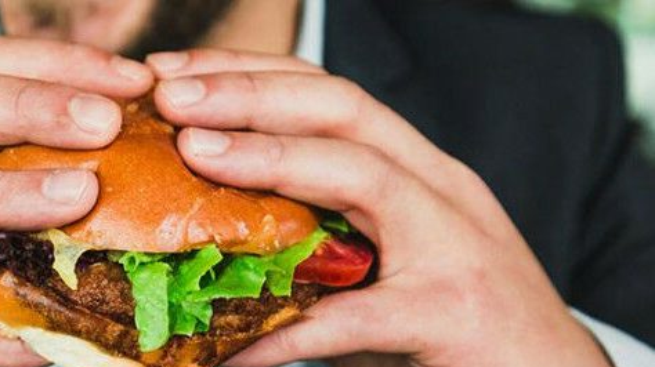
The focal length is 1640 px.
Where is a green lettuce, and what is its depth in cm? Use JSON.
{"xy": [203, 283], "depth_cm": 46.7}
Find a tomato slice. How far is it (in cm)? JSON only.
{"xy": [336, 264], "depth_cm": 47.2}
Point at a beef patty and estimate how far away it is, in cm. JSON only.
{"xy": [116, 301], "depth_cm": 46.9}
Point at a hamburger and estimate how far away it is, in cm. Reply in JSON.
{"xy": [151, 261], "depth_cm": 46.0}
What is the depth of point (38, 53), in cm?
47.1
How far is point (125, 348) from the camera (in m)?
0.469
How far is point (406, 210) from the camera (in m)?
0.458
